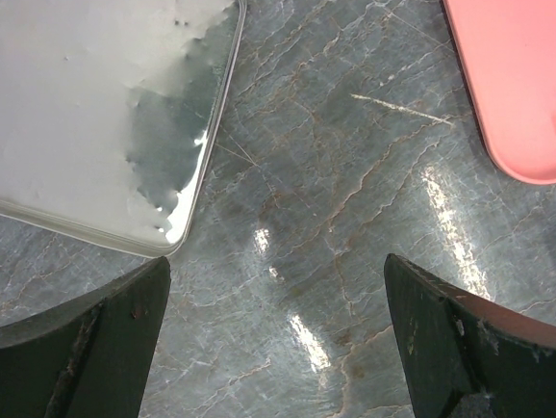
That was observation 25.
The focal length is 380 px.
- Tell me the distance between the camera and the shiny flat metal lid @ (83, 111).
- approx. 25.0 cm
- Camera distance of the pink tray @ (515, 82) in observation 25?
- approx. 23.1 cm
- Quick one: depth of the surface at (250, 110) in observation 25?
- approx. 24.6 cm
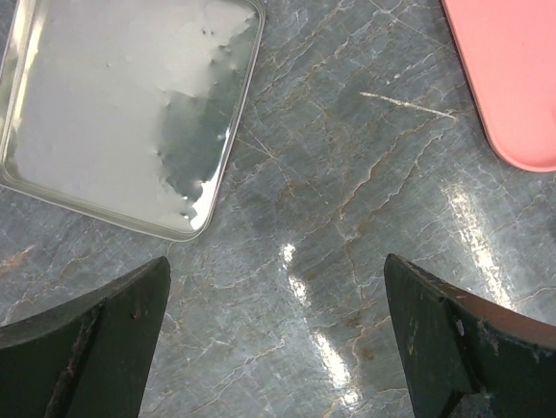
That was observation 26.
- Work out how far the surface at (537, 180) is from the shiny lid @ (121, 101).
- approx. 30.0 cm
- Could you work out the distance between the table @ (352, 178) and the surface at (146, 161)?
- approx. 15.3 cm
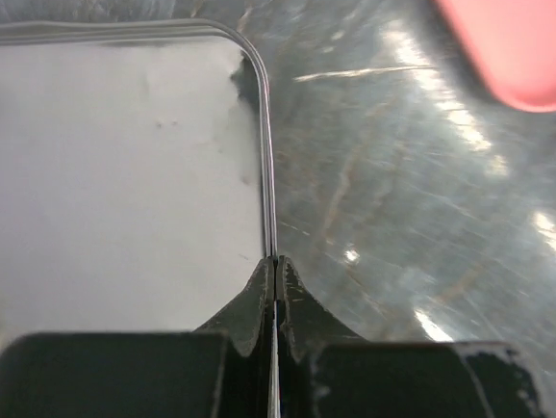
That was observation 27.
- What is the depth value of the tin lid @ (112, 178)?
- approx. 19.2 cm
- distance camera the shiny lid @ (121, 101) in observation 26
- approx. 28.5 cm
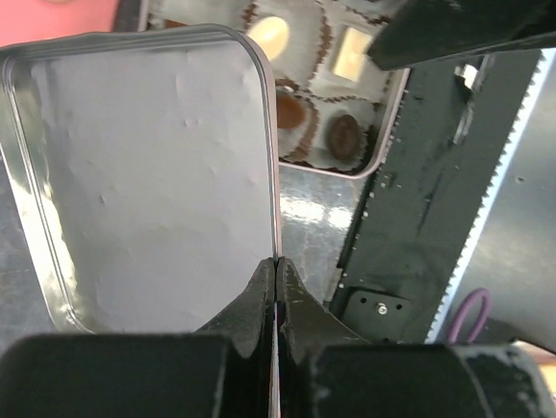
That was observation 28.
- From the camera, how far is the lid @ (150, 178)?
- approx. 17.4 cm
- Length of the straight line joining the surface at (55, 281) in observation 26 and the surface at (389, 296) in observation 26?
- approx. 27.0 cm
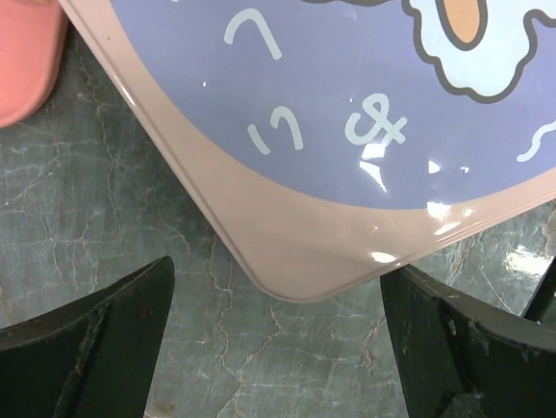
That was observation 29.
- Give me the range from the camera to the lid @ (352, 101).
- approx. 10.2 cm
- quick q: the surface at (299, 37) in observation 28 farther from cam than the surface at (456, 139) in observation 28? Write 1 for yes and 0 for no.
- 0
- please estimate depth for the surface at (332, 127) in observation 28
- approx. 30.8 cm
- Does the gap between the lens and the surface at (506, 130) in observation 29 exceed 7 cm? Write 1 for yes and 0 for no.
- 1
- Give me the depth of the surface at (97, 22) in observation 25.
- approx. 24.5 cm
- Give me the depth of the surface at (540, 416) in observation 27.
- approx. 2.9 cm
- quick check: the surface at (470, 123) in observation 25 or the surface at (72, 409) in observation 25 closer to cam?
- the surface at (72, 409) in observation 25
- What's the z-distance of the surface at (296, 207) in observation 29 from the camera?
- approx. 11.3 cm
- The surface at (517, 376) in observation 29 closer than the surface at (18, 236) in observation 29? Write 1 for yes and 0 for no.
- 1
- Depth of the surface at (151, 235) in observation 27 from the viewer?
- approx. 20.3 cm
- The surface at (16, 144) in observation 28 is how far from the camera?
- approx. 18.5 cm
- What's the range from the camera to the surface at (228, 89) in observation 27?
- approx. 18.0 cm
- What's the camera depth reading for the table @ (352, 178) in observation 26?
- approx. 26.5 cm
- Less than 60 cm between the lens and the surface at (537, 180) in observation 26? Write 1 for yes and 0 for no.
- 1
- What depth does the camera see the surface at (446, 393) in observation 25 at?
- approx. 9.4 cm
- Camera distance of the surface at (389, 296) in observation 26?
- approx. 14.1 cm
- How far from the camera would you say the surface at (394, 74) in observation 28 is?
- approx. 28.9 cm
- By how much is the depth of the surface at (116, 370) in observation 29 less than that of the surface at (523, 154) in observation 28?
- 26.6 cm
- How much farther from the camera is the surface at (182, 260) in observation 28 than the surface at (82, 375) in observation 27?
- 14.9 cm
